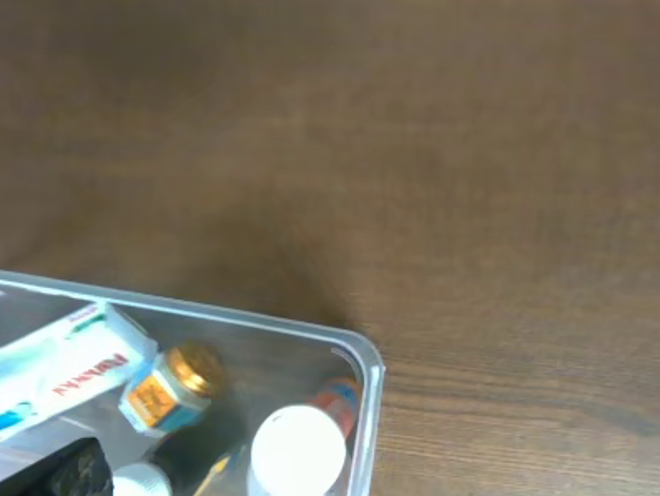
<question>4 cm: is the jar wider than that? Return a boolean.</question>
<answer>True</answer>
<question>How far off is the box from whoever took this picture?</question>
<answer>About 31.1 cm.</answer>
